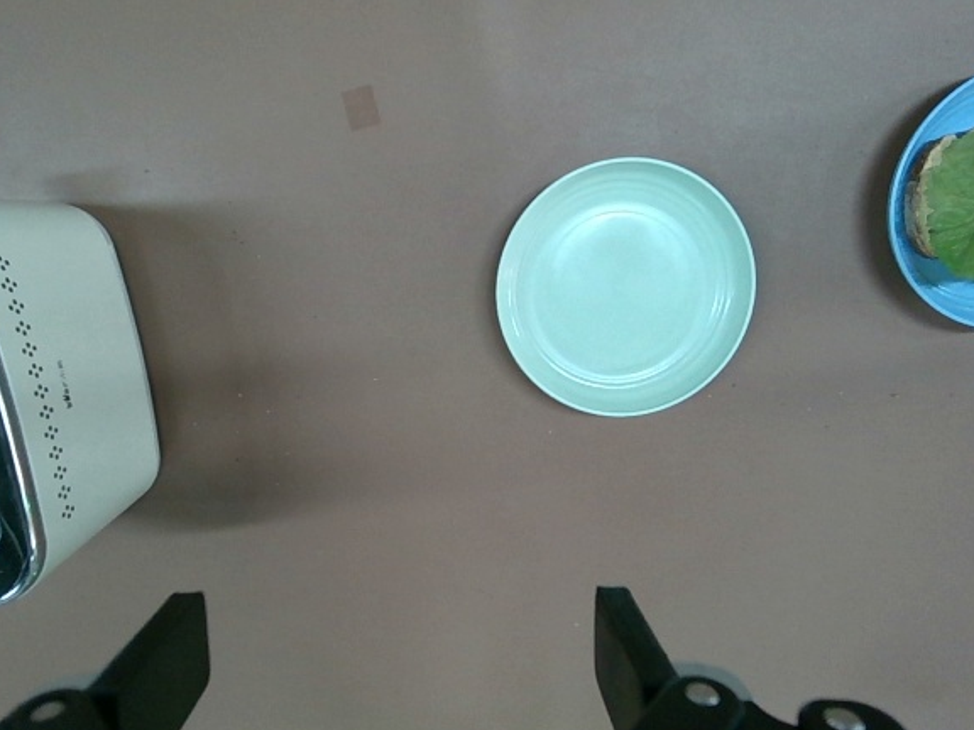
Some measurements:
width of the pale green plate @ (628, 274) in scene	201 millimeters
